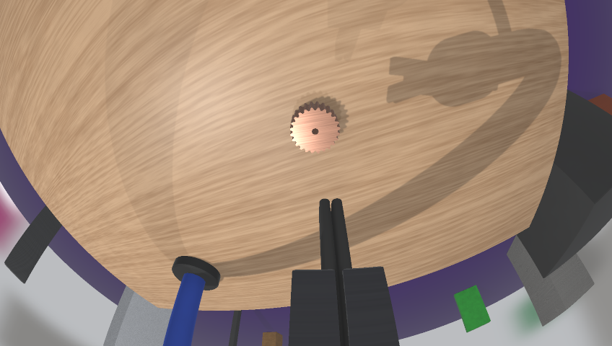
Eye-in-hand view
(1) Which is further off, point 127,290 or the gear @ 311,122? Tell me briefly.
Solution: Point 127,290 sits farther back.
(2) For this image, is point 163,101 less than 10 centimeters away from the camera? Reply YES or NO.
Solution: NO
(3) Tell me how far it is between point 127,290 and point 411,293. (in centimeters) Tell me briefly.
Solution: 243.0 centimeters
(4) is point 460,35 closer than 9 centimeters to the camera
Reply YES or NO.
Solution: NO
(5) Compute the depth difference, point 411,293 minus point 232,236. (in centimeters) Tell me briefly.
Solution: It's 156.1 centimeters farther away.
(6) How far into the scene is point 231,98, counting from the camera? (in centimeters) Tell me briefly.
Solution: Estimated at 19.2 centimeters.
